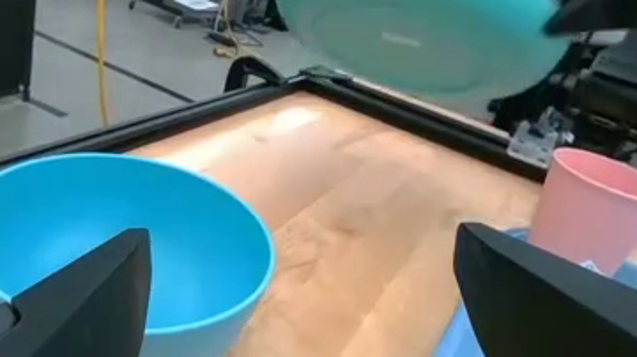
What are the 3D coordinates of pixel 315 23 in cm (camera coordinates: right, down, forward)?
(-0.3, -13.1, 48.0)

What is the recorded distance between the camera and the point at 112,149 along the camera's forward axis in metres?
0.491

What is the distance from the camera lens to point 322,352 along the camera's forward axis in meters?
0.354

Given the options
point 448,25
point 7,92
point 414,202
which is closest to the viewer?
point 448,25

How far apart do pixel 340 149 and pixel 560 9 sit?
0.300 m

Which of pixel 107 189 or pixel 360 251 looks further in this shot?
pixel 360 251

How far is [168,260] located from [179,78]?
3.092m

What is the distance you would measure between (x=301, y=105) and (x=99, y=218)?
0.460 metres

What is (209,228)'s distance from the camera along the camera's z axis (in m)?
0.332

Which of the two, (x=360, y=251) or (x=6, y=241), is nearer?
(x=6, y=241)

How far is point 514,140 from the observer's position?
785 mm

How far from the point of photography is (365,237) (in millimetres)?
496

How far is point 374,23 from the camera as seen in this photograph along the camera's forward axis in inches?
17.95

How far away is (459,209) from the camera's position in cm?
60.0

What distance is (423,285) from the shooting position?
1.488 ft

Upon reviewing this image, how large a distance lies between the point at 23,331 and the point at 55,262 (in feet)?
0.908

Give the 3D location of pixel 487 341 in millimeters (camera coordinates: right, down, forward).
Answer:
(28, 27, 101)

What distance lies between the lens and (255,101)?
27.94 inches

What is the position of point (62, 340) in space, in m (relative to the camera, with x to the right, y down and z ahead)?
(-0.031, 0.019, 0.066)

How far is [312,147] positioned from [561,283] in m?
0.564

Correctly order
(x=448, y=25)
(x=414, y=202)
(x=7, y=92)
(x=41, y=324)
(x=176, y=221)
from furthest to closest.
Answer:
(x=7, y=92)
(x=414, y=202)
(x=448, y=25)
(x=176, y=221)
(x=41, y=324)

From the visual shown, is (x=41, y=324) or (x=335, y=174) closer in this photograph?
(x=41, y=324)
